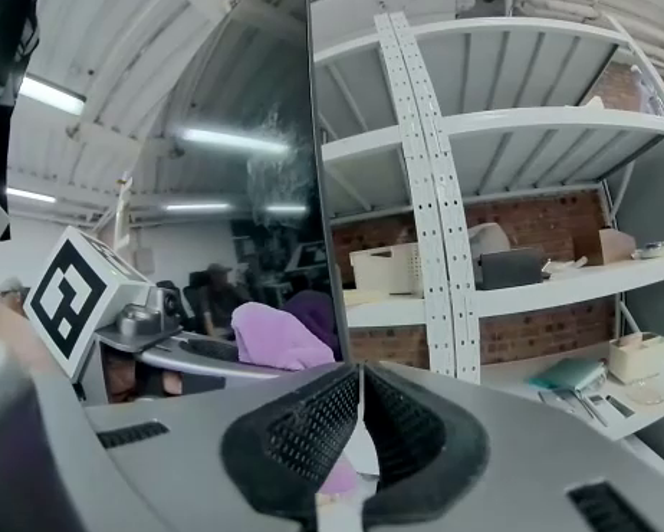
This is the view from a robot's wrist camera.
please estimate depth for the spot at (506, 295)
Looks like 37.9 centimeters.
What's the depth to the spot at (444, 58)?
Approximately 54.1 centimeters.
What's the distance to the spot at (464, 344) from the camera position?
It's about 41.4 centimeters away.
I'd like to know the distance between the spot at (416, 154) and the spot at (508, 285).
They're about 37.7 centimeters apart.
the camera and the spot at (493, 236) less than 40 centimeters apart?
No
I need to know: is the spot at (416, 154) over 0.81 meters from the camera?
No
